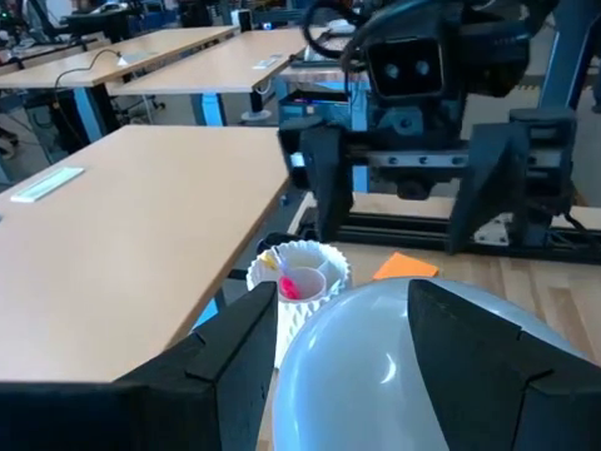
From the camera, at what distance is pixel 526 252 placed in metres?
0.54

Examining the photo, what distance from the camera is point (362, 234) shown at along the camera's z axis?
0.59m

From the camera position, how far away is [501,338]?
0.07 metres

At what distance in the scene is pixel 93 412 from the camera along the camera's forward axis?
35 mm

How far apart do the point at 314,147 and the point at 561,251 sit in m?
0.45

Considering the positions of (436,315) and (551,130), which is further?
(551,130)

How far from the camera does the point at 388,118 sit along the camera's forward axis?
0.813ft

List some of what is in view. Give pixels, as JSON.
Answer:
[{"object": "globe", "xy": [391, 375]}]

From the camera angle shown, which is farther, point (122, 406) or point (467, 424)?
point (467, 424)

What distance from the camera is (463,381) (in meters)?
0.07

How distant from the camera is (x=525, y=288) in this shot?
0.50 m

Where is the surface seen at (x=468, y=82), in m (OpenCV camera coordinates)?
(0.095, -0.081, 0.226)

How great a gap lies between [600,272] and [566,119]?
39.1 cm

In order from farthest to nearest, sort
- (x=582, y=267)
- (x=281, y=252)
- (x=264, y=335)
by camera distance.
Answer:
(x=582, y=267) → (x=281, y=252) → (x=264, y=335)

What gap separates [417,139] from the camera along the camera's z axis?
0.25 m

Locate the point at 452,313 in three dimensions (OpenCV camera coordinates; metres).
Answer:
(0.031, 0.018, 0.081)

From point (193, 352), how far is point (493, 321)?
5.6cm

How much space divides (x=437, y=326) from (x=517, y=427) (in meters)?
0.03
